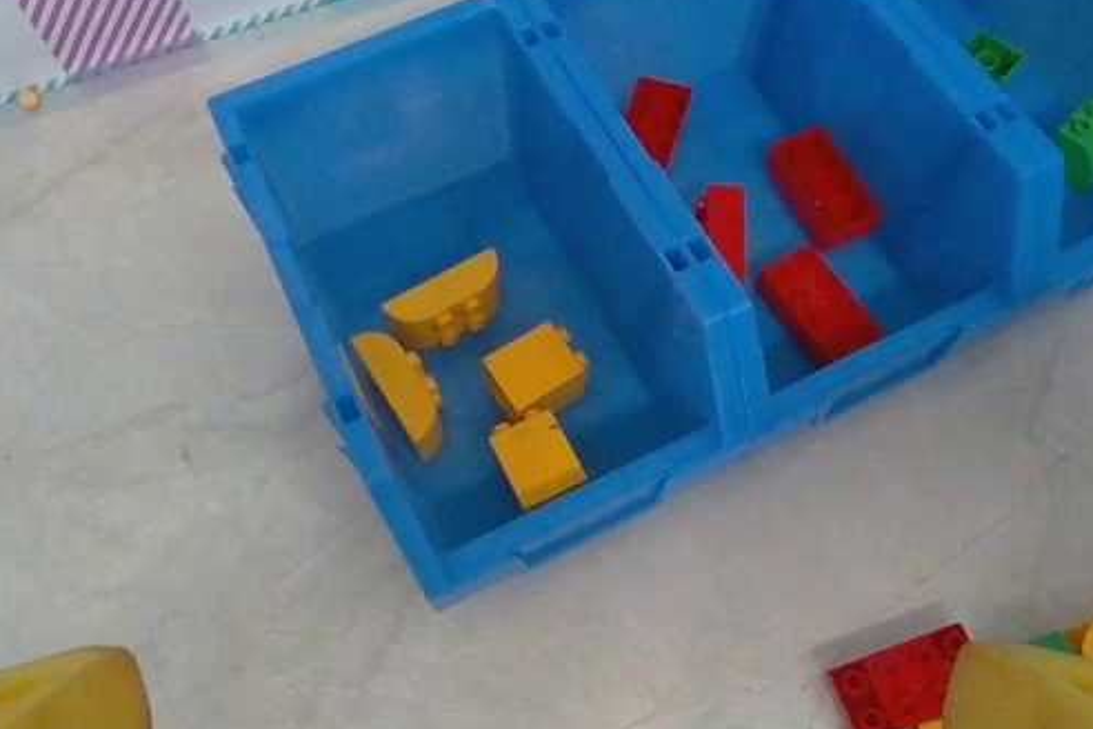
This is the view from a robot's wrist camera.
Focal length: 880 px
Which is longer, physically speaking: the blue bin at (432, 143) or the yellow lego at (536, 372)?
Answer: The blue bin
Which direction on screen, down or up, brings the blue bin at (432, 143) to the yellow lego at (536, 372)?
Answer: Down
